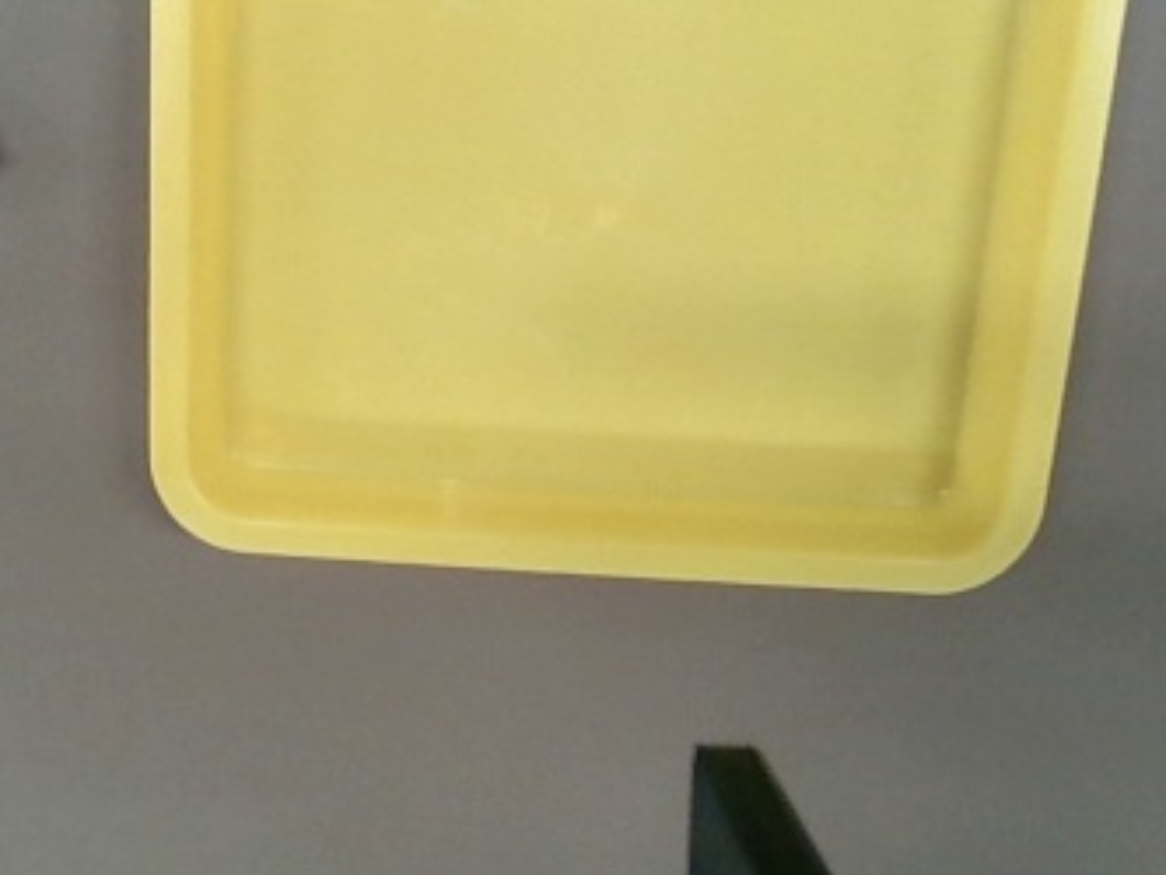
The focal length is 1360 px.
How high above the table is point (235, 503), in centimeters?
1.8 centimetres
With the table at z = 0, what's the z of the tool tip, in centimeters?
35.8 centimetres
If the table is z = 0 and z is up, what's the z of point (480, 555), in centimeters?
2.3 centimetres
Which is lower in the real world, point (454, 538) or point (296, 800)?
Point (296, 800)
